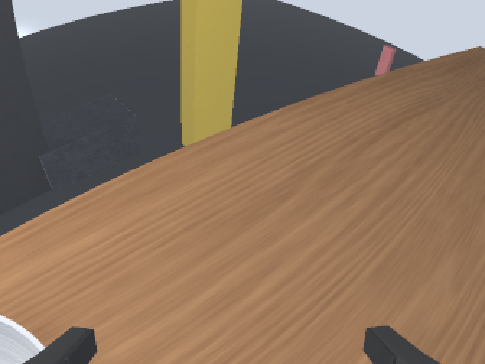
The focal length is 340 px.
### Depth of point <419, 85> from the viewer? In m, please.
I'd say 0.488 m.

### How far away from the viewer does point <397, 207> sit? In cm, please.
Roughly 26.3 cm.

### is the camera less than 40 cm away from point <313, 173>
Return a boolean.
True

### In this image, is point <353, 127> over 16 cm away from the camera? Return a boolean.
True

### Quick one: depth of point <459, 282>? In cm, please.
Its depth is about 21.0 cm.

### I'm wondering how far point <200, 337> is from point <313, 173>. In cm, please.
That's roughly 16.9 cm.

